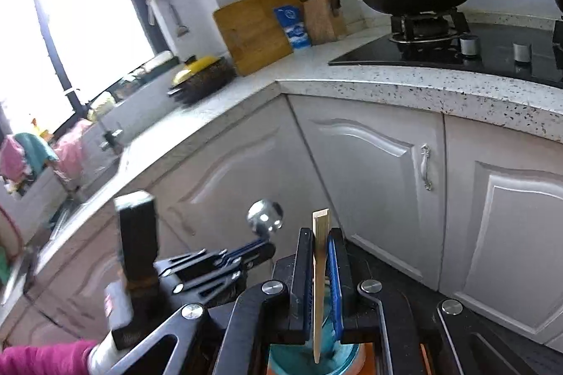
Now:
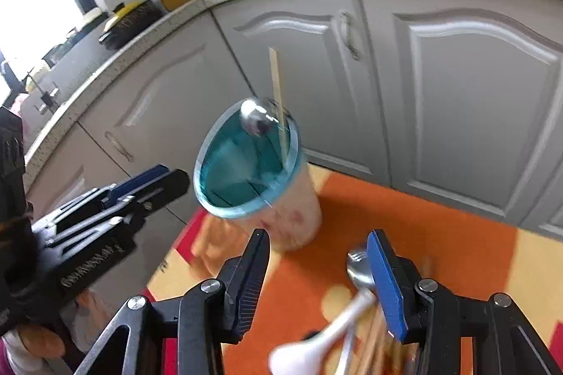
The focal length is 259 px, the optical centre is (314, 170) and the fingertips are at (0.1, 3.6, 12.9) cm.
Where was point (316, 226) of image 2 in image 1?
[359, 363]
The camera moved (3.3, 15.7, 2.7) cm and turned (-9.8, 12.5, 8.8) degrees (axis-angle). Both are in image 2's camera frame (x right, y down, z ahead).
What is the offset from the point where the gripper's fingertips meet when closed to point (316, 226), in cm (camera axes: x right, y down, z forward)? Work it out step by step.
In image 1: (359, 363)
Lens distortion: too large to triangulate
Depth ≈ 31.0 cm
Right of the camera = (x - centre x) × depth / focal length = (316 - 314) × 31.0 / 259 = 0.2 cm
Down from the camera = (y - centre y) × depth / focal length = (226 - 170) × 31.0 / 259 = 6.7 cm
Offset = (right, down, depth) - fingertips = (0.2, 6.7, 31.0) - (0.1, 3.6, 12.9) = (0.1, 3.1, 18.1) cm
If I closed now, would that point be between the fingertips? no
